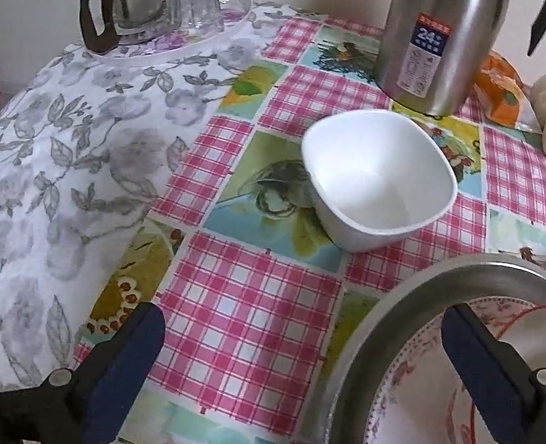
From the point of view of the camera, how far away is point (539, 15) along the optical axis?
209 mm

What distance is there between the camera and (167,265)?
0.255 metres

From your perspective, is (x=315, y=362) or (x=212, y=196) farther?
(x=212, y=196)

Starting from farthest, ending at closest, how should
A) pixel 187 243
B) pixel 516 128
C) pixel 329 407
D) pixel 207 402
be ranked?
pixel 516 128 > pixel 187 243 > pixel 207 402 > pixel 329 407

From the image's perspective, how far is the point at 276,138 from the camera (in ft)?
1.050

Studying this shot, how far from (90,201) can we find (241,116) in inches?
6.75

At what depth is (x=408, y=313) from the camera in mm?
182

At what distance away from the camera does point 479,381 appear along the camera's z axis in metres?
0.077

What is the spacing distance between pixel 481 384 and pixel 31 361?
0.297 metres

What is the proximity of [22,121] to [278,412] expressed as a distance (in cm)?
44.3

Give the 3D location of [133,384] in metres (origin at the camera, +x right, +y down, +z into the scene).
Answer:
(-0.041, 0.047, 0.084)

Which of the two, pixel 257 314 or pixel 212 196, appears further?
pixel 212 196

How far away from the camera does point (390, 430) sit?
0.163 metres

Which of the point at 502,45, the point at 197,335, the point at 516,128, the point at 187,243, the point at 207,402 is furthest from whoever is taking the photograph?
the point at 502,45

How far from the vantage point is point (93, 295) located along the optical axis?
0.240m

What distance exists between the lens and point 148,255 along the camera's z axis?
0.848ft

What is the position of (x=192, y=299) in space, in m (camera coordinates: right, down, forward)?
(-0.060, 0.057, 0.242)

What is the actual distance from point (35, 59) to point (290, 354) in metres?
1.099

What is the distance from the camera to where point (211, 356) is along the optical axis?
0.221 metres

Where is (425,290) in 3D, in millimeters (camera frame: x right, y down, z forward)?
(91, 42, 187)

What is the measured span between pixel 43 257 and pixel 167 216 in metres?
0.125

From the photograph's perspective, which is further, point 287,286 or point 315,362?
point 287,286

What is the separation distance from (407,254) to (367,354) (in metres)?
0.120
